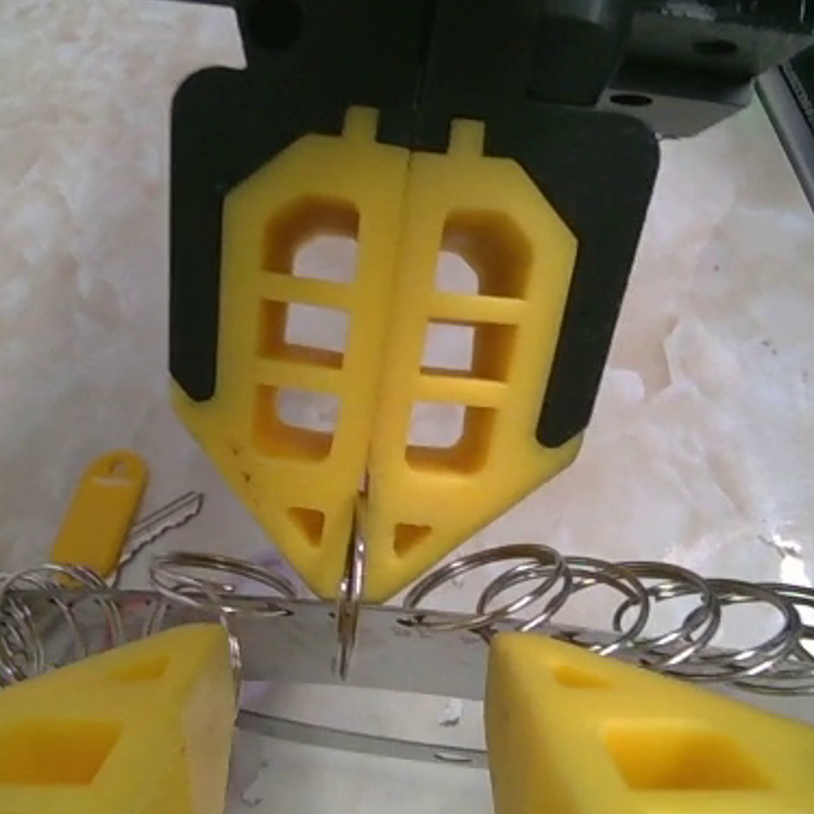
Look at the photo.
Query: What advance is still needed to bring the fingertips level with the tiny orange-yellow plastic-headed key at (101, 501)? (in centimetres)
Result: Something like 15.9 cm.
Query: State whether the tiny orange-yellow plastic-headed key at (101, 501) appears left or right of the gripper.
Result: Left, as far as I can tell.
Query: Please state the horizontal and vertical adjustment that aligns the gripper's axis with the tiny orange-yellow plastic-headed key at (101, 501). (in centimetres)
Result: Move 8.4 cm left and 9.1 cm down.
